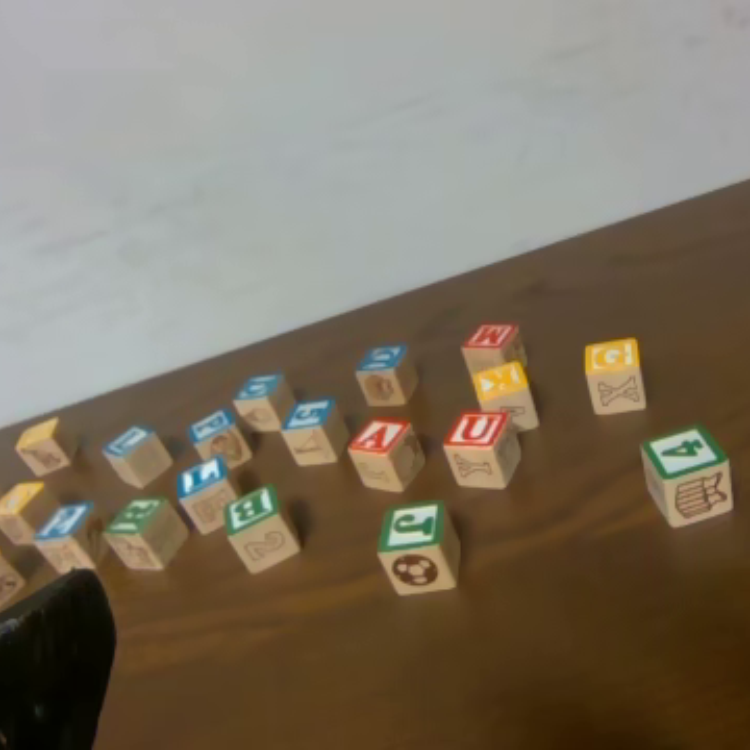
camera-to-yellow block at (613, 355) distance = 39 centimeters
true width of the wooden block at (261, 530) = 3 centimeters
Euclidean distance the wooden block at (261, 530) to the yellow block at (613, 355) = 22 centimeters
estimated depth of the wooden block at (261, 530) = 36 centimeters
